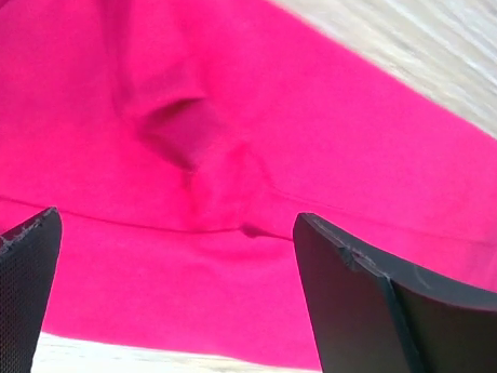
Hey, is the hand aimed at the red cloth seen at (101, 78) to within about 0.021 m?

no

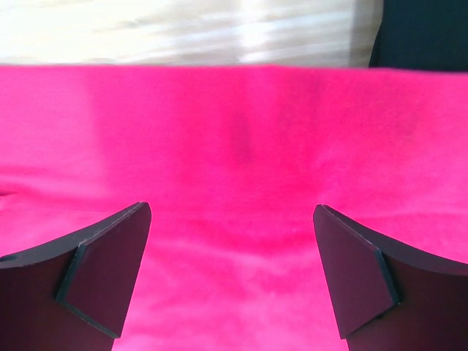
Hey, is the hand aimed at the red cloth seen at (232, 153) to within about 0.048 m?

yes

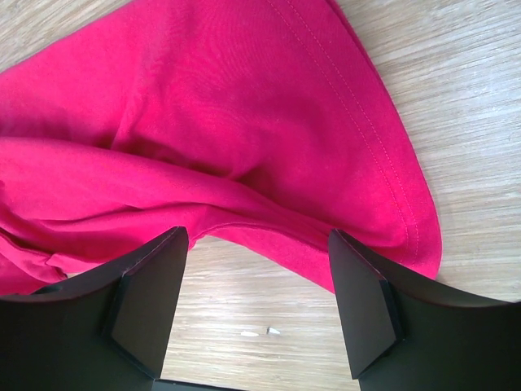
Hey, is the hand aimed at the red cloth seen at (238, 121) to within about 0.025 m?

yes

